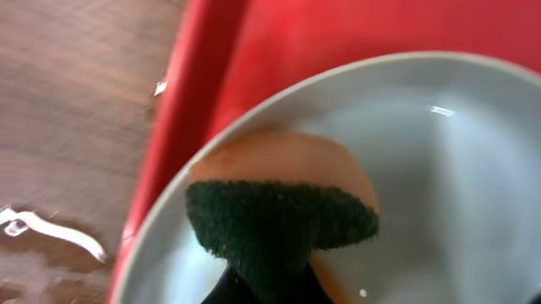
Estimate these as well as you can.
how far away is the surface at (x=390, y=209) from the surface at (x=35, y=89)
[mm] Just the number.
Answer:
124
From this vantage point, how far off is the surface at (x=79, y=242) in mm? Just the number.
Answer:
93
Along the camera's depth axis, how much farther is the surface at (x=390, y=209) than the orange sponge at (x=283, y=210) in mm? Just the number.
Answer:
38
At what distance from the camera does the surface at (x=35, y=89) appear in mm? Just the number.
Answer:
81
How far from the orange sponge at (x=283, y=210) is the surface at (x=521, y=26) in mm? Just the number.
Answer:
105
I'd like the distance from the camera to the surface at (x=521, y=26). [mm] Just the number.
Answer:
94
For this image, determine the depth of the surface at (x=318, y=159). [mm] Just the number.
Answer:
81
